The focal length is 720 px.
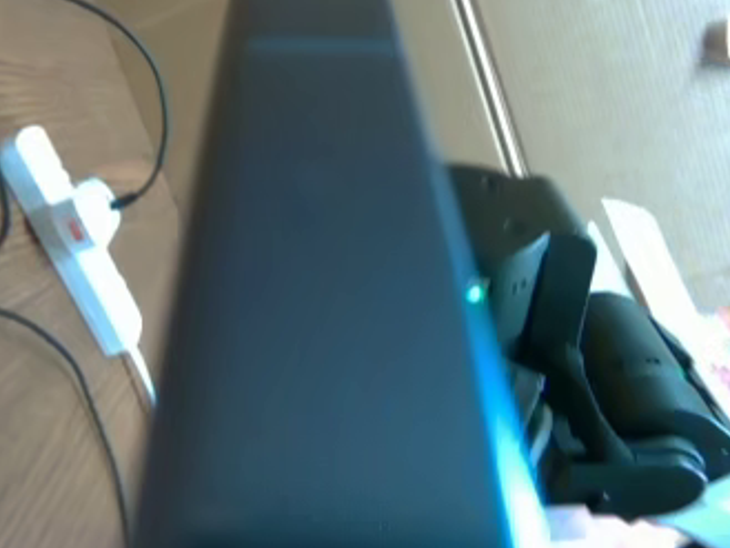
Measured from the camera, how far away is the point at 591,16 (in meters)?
0.911

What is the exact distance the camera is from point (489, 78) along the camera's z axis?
3.045 ft

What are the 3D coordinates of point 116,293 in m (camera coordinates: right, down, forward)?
(-0.222, 0.018, 0.619)

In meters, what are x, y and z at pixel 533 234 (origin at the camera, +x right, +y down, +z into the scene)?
(0.053, -0.013, 0.242)

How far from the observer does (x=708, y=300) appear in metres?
1.003

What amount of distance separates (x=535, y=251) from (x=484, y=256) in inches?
0.86

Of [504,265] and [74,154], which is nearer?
[504,265]

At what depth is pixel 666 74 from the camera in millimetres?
929

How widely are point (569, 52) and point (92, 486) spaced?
74.2 cm

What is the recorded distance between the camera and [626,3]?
2.979ft

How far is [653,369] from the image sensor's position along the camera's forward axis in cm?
29.0

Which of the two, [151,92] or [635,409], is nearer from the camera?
[635,409]

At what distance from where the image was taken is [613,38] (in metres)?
0.918

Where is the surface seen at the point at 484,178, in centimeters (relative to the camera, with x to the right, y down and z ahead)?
(4.1, -3.4, 26.2)

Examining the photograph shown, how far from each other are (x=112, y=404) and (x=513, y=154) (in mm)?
599

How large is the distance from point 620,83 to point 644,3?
3.76 inches

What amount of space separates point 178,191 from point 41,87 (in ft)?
1.076

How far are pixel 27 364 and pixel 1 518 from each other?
4.52 inches

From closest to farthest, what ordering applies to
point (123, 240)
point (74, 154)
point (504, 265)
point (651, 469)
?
point (504, 265) → point (651, 469) → point (74, 154) → point (123, 240)

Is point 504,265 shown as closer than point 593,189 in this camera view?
Yes

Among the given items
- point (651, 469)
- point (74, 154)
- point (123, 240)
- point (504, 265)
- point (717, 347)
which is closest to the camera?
point (504, 265)

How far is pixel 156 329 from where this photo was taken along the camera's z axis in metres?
0.751

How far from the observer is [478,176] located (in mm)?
261
